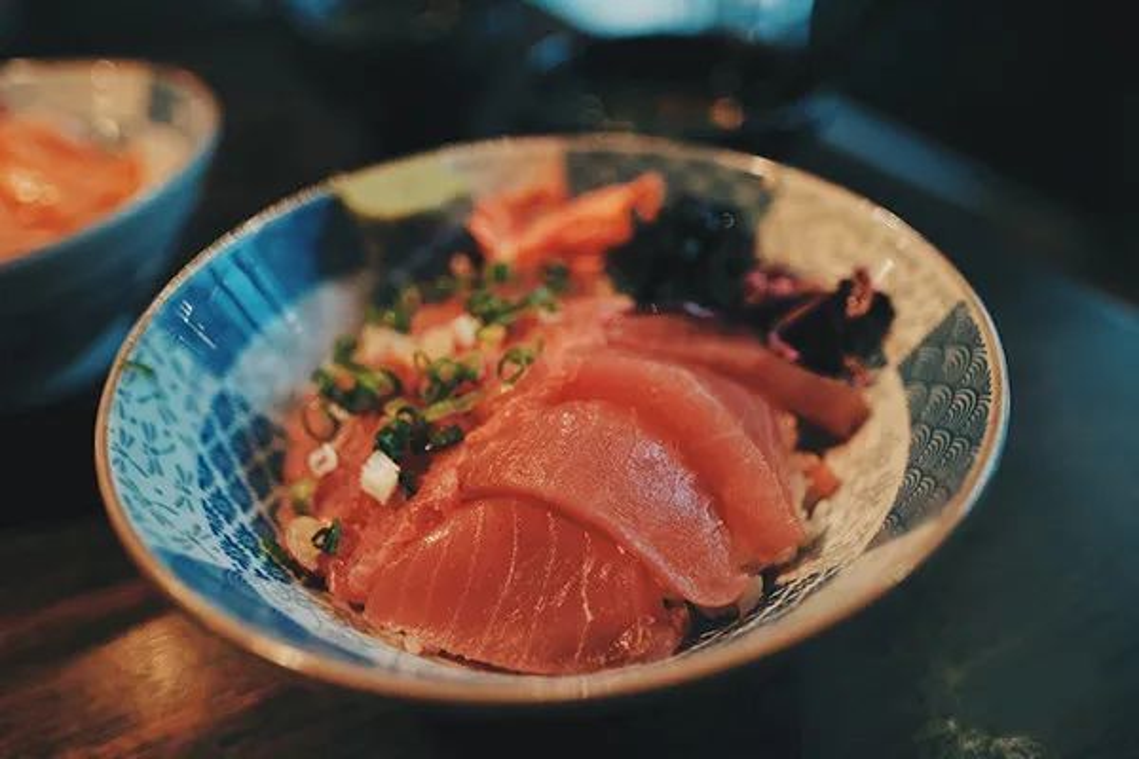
### Can you see whether the salmon slice at x=524, y=594 or the point at x=266, y=418 is farther from the camera?
[A] the point at x=266, y=418
[B] the salmon slice at x=524, y=594
[A]

### Quick one: depth of the sashimi rice bowl at x=553, y=416?
[A] 43 cm
[B] 28 cm
[B]

### Depth comparison between the point at x=133, y=651 and the point at x=369, y=247: which is farther?
[A] the point at x=369, y=247
[B] the point at x=133, y=651
[A]

